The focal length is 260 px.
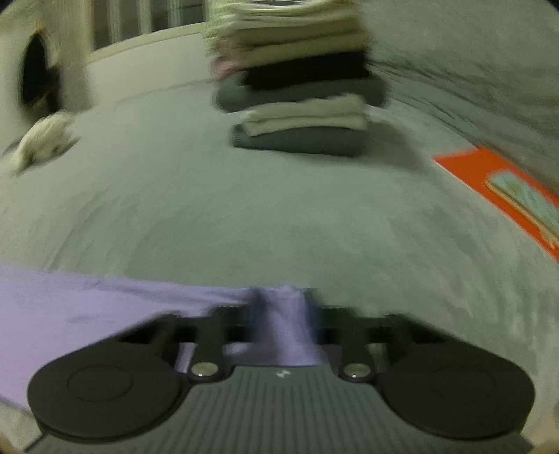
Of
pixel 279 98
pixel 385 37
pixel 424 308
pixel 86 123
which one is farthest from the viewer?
pixel 86 123

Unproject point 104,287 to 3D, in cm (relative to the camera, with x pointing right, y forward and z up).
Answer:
(-13.0, 15.5, -4.1)

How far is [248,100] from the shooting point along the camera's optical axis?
33.4 centimetres

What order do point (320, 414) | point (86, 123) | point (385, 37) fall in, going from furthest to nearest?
point (86, 123), point (385, 37), point (320, 414)

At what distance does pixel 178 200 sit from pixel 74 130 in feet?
2.956

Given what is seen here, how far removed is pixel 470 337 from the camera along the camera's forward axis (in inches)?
4.90

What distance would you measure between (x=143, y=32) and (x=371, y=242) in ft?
9.399

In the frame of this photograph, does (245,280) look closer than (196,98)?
Yes

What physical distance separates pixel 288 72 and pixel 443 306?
31.6cm

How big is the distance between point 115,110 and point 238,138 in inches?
36.31

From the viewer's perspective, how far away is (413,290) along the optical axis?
160mm

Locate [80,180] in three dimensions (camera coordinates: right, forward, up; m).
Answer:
(-0.336, 0.330, 0.086)

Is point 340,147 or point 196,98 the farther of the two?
point 196,98

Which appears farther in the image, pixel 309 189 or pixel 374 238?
pixel 309 189

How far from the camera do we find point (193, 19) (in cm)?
178.7

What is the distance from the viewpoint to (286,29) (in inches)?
9.81

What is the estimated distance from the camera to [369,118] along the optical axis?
47.9cm

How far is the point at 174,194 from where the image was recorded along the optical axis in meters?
0.270

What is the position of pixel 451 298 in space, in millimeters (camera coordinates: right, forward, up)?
(119, 151, -47)

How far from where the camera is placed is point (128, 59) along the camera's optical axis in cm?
177.5

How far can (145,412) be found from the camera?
3.5 centimetres

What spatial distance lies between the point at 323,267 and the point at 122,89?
277.6 cm

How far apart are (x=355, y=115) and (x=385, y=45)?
0.541m
